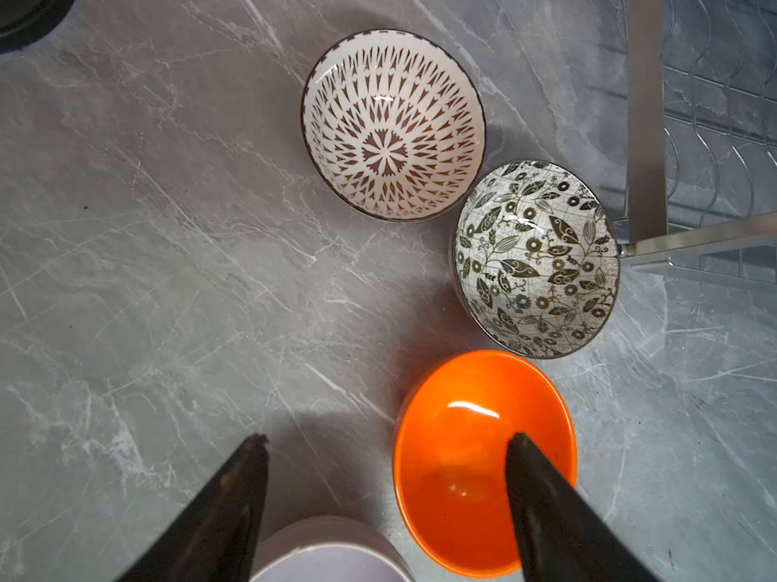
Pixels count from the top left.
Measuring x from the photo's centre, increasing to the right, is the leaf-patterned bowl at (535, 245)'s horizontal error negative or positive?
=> Positive
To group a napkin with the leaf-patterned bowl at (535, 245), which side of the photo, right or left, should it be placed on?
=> Right
